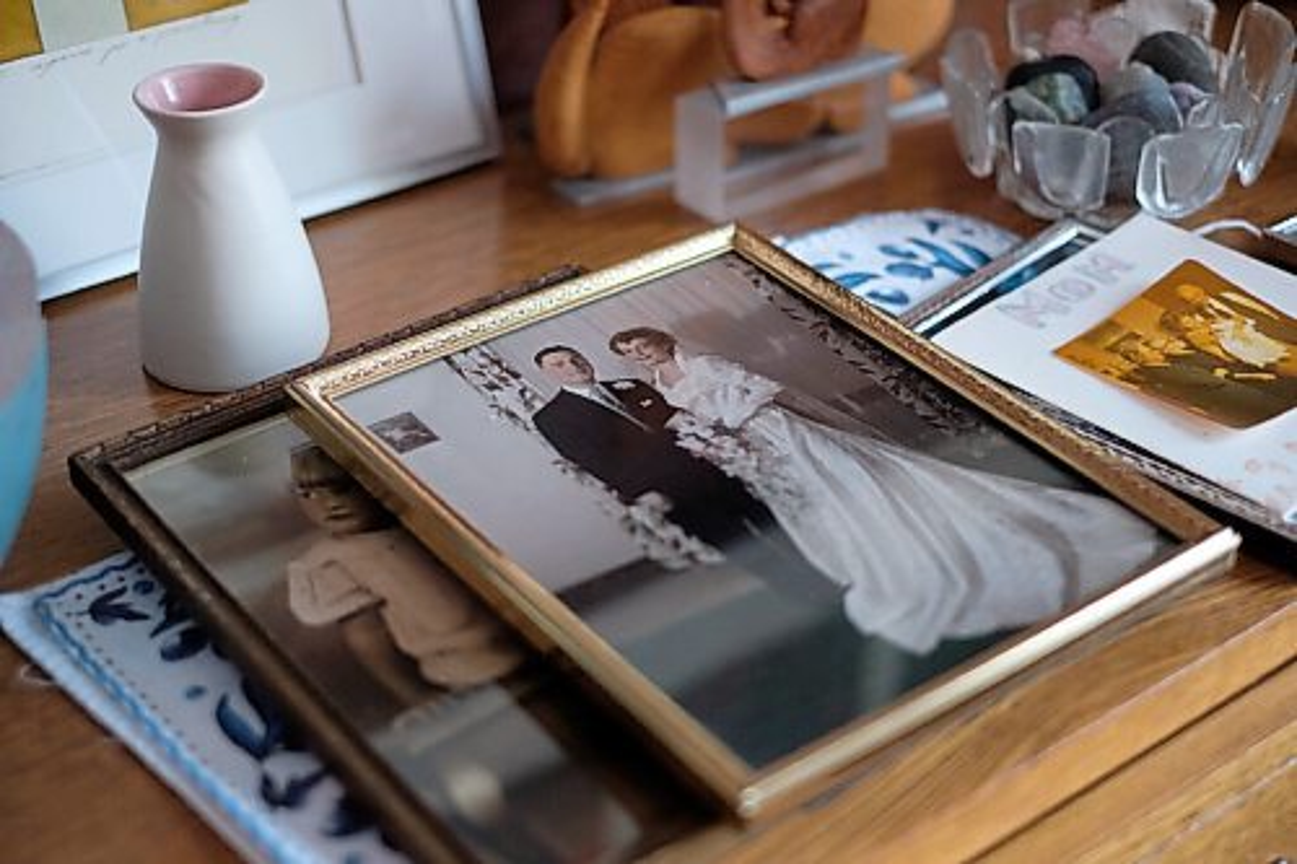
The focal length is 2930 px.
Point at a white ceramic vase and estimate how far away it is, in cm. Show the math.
Pixel: (221, 240)
Endpoints: (195, 66), (242, 385)
Apparent size = sqrt((242 - 195)**2 + (385 - 66)**2) = 322 px
Physical size ~ 11.1 cm
Distance from the camera = focal length * physical size / apparent size = 2930 * 11.1 / 322 = 101.0 cm
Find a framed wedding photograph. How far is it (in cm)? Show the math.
Pixel: (748, 507)
Endpoints: (289, 390), (1223, 569)
Apparent size = sqrt((1223 - 289)**2 + (569 - 390)**2) = 951 px
Physical size ~ 30.0 cm
Distance from the camera = focal length * physical size / apparent size = 2930 * 30.0 / 951 = 92.4 cm
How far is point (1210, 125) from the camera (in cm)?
111.4
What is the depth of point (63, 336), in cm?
108.1
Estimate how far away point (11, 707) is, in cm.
90.5
